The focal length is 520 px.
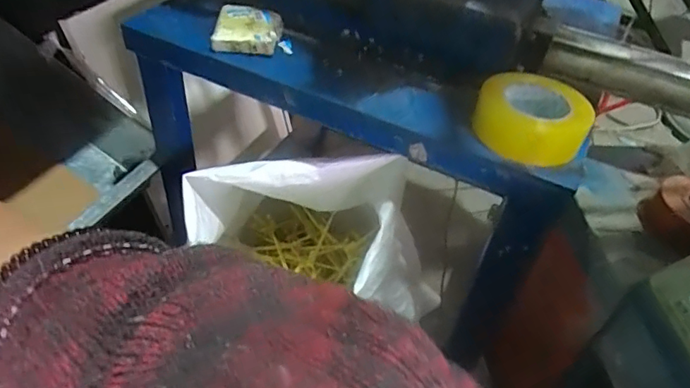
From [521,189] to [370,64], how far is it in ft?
0.898

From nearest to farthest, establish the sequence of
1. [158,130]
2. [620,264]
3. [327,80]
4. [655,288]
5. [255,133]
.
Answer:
[655,288], [620,264], [327,80], [158,130], [255,133]

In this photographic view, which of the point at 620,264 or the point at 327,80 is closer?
the point at 620,264

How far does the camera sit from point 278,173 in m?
0.730

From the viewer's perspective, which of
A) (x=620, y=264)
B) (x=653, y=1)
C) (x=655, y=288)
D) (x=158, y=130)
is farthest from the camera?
(x=653, y=1)

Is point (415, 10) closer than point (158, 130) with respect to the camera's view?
Yes

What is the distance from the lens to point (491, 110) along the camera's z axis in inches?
23.95

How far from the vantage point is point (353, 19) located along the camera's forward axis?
2.372 feet

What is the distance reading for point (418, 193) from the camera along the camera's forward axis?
4.787 ft

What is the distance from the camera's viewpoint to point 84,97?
99.7cm

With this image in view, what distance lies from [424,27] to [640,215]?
373mm

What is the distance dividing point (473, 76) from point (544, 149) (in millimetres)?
135

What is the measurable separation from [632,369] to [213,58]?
63.0 centimetres

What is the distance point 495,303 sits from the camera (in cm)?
88.7

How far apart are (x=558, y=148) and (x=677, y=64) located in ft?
0.631

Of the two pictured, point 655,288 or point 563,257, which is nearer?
point 655,288

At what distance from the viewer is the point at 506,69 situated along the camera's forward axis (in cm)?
66.0

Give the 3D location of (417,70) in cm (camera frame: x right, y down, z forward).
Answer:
(10.0, -17.0, 71.8)

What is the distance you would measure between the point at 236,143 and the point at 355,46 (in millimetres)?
761

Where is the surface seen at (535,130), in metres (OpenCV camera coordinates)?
(0.216, -0.072, 0.590)

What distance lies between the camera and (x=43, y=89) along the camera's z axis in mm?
990

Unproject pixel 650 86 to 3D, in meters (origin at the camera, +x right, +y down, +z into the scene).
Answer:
(0.371, -0.131, 0.632)

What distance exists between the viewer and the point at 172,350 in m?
0.128
